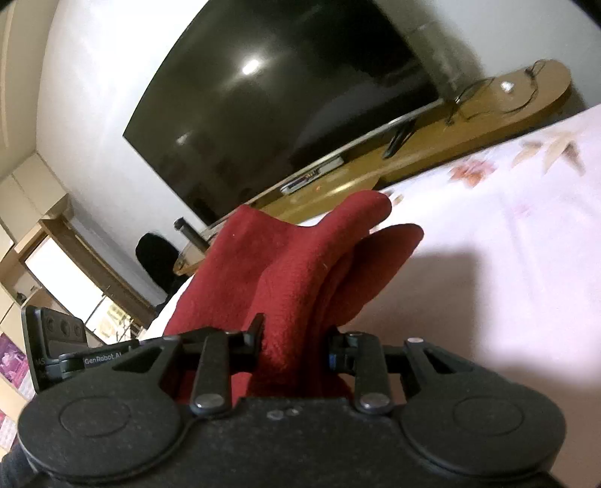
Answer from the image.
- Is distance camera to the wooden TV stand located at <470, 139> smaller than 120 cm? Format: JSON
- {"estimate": true}
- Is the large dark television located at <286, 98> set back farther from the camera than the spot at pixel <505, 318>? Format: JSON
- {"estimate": true}
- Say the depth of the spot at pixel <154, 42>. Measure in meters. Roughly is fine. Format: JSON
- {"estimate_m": 1.03}
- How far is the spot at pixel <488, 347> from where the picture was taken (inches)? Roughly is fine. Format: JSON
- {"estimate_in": 6}
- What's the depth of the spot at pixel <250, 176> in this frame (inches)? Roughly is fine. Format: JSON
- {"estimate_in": 41}
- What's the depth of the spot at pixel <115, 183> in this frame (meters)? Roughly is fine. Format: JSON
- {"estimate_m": 1.88}
